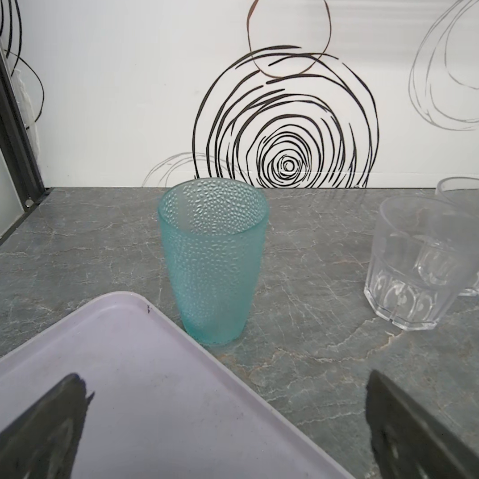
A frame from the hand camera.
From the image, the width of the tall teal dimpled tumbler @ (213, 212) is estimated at 0.071 m.
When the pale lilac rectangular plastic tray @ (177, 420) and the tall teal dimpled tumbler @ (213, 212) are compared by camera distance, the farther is the tall teal dimpled tumbler.
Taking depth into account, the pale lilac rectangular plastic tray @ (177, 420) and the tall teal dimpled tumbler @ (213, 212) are 0.144 m apart.
